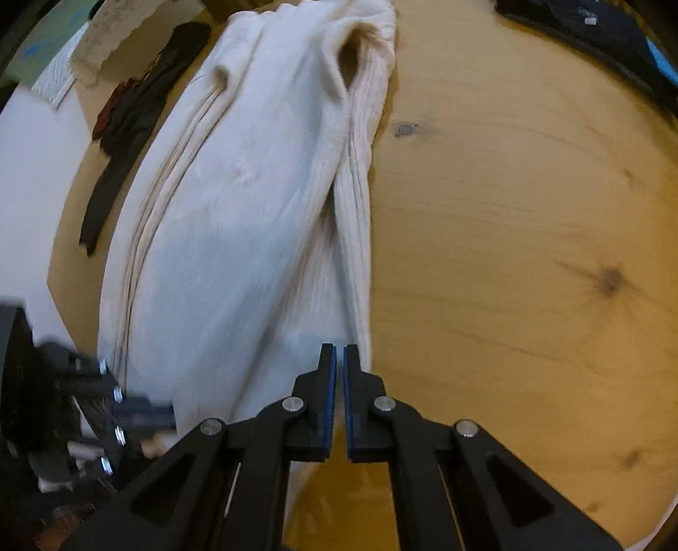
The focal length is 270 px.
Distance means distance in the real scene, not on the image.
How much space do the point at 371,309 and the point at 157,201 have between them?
0.190 meters

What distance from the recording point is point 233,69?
0.565ft

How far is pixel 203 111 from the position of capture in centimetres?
17.2

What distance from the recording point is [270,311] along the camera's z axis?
0.449 ft

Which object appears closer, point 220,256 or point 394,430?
point 394,430

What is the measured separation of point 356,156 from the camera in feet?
0.478

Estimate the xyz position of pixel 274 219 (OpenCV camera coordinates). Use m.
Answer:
(-0.036, -0.032, 0.146)

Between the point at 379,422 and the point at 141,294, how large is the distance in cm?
20.5

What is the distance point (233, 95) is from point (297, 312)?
0.610ft

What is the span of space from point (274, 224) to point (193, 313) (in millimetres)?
81

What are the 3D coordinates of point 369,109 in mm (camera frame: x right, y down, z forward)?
(20, -109, 150)

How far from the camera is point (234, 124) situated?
170 millimetres

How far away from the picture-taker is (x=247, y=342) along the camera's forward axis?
140mm

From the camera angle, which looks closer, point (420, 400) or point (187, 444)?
point (187, 444)

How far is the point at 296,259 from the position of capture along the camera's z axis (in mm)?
137

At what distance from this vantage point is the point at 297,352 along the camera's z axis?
0.135 m

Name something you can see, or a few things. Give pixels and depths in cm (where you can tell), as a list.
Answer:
- white ribbed knit garment (236, 254): 15.2 cm
- round wooden table (514, 254)

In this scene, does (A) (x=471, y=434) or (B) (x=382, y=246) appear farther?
(B) (x=382, y=246)
